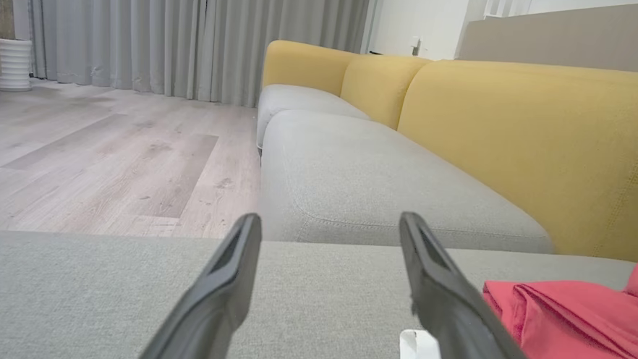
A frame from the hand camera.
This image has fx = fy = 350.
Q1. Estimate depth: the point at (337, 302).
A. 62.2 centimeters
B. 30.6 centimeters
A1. B

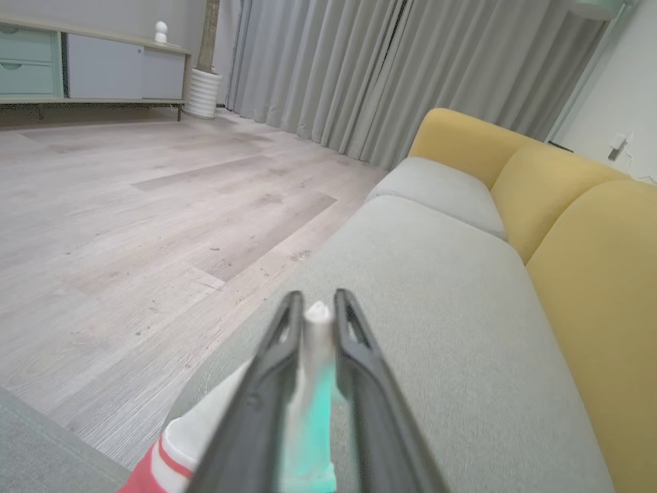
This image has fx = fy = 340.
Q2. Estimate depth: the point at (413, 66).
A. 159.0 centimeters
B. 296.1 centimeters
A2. B

